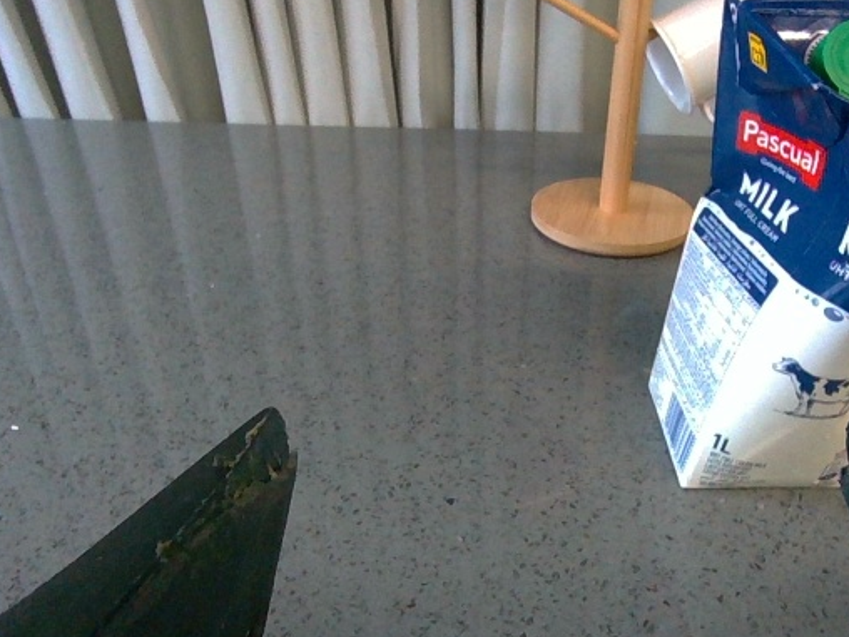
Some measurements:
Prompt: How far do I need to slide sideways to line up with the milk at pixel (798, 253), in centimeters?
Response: right 9.6

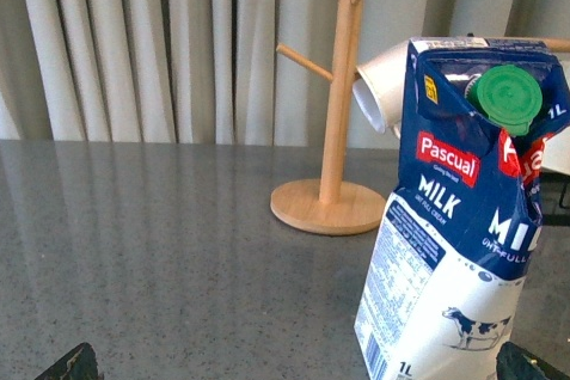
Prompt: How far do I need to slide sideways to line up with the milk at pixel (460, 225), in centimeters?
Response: right 9.6

